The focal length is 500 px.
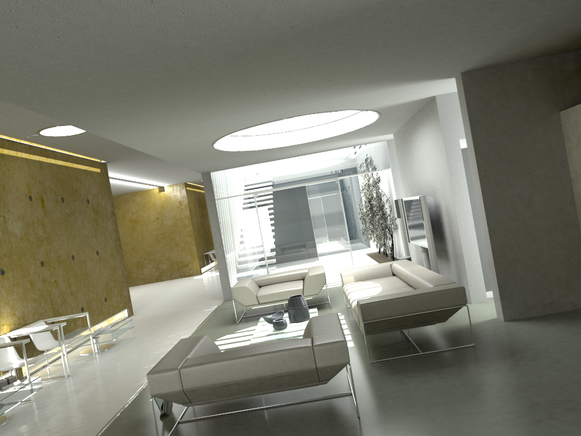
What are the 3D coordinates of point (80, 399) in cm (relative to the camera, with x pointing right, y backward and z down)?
(-220, -529, 190)

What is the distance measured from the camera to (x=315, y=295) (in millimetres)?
7720

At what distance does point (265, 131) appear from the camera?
8.43 m

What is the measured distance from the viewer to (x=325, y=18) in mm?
3163

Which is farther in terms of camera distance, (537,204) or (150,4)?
(537,204)

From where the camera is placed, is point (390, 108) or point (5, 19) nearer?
point (5, 19)

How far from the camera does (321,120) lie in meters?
8.35

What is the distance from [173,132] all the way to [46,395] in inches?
130

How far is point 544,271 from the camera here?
5.37m

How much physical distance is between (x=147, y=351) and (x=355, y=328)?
2.96 metres

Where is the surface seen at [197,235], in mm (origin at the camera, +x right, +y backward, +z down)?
(-3386, -18367, 652)

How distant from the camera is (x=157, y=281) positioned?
700 inches

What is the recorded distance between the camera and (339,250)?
1041 centimetres

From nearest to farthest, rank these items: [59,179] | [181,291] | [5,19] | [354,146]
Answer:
[5,19]
[59,179]
[354,146]
[181,291]

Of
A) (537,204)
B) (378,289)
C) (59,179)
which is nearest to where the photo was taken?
(537,204)

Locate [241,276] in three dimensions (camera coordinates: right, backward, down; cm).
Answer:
(-103, -1052, 123)

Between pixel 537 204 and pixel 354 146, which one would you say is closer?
pixel 537 204

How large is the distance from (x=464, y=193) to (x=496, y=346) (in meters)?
2.34

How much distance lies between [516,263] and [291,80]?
308cm

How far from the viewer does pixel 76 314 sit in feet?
23.2

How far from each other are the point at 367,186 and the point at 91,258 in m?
6.43

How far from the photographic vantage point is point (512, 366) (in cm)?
408

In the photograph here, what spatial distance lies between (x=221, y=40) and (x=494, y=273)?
12.6ft
